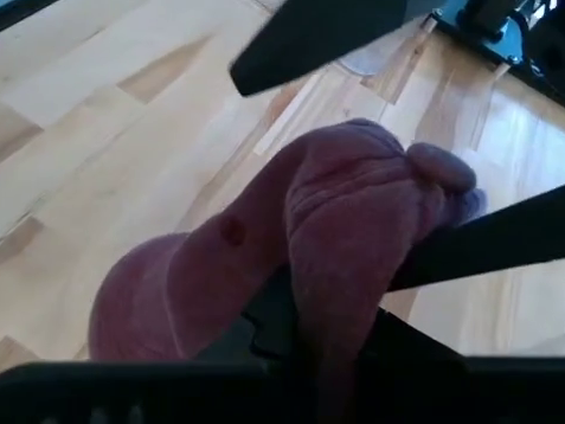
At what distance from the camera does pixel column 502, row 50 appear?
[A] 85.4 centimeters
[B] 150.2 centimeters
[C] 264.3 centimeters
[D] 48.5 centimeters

D

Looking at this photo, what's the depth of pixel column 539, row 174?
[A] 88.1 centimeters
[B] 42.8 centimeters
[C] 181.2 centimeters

B

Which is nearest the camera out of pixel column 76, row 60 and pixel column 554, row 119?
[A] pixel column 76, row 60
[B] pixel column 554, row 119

A

